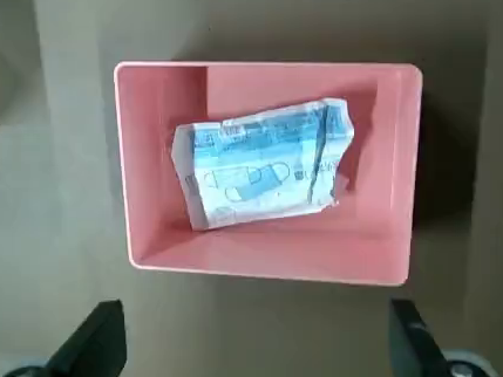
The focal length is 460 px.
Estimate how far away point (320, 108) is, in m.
0.548
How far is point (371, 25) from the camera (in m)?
0.537
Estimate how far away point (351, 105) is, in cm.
56.5
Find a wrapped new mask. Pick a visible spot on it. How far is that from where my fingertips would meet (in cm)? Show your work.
Where the fingertips would meet: at (260, 303), depth ≈ 15.6 cm
Wrapped new mask: at (266, 164), depth ≈ 57.0 cm
Ahead = object depth - fingertip depth = 57.0 - 15.6 = 41.4 cm
Right of the fingertips ≈ -1.5 cm
Down from the fingertips ≈ -3.0 cm
Total distance = sqrt(ahead^2 + right^2 + down^2) = sqrt(41.4^2 + (-1.5)^2 + (-3.0)^2) = 41.5 cm
